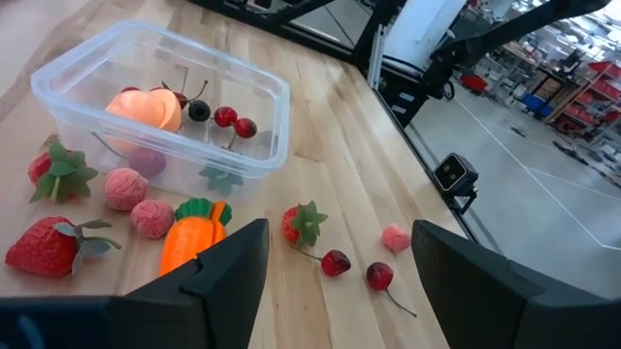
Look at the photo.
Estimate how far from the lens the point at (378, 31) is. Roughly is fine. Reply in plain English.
About 71 cm from the camera.

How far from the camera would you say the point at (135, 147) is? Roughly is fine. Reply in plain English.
Close to 22 cm.

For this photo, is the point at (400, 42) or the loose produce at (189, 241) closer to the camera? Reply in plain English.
The closer one is the loose produce at (189, 241).

